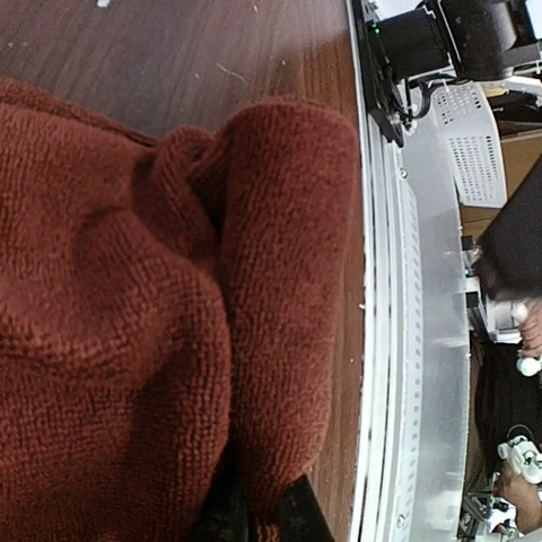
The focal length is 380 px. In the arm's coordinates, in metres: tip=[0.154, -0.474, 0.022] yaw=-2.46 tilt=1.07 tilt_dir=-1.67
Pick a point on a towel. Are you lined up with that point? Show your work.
Towel: at (114, 298)
Where the gripper would land, going straight down: (244, 475)
Offset right in the image ≈ -0.046 m
Offset up in the image ≈ 0.041 m
Image right, in the arm's axes = (cos(yaw), sin(yaw)) = (cos(-2.46), sin(-2.46)) = (-0.777, -0.630)
Image up, in the arm's axes = (-sin(yaw), cos(yaw)) = (0.630, -0.777)
Move = offset right × image right + offset up × image up = -0.046 × (-0.777, -0.630) + 0.041 × (0.630, -0.777) = (0.062, -0.003) m
Goal = tip + move = (0.154, -0.474) + (0.062, -0.003) = (0.216, -0.477) m
Distance to move = √(0.062² + (-0.003)²) = 0.062 m
Lined up (within 0.02 m)? 0.062 ≥ 0.02, so no
